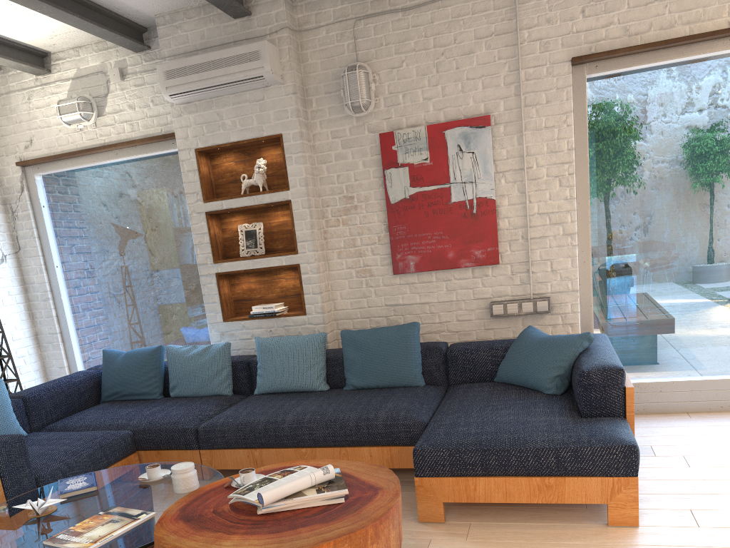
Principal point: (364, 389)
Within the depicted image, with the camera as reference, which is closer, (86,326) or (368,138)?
(368,138)

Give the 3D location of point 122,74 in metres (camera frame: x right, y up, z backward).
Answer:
(-1.81, 2.36, -4.65)

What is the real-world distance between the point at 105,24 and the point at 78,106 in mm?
714

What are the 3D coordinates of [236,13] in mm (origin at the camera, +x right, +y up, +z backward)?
(-839, 2455, -4053)

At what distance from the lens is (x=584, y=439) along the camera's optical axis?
2.78 metres

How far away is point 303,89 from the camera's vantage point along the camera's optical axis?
4299 mm

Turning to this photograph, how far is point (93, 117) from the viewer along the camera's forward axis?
15.5 ft

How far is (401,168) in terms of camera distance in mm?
4241

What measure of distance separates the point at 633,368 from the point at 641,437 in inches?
25.1

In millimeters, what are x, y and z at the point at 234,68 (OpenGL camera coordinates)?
(-849, 2087, -4034)

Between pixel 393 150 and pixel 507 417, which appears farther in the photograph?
pixel 393 150

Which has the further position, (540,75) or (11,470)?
(540,75)

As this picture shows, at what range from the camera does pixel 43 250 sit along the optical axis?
5.27 metres

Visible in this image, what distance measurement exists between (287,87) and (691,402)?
344 cm

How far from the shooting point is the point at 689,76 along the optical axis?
377 centimetres

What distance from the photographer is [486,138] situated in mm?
4044

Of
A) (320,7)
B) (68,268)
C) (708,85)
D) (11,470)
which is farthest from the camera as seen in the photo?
(68,268)

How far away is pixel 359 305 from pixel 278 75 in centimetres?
162

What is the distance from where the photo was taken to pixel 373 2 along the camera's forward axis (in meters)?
4.05

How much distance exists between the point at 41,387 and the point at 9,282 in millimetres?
1508

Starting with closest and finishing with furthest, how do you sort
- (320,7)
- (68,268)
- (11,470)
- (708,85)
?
(11,470), (708,85), (320,7), (68,268)

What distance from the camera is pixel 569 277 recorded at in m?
4.15

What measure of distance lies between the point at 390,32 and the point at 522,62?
889 millimetres
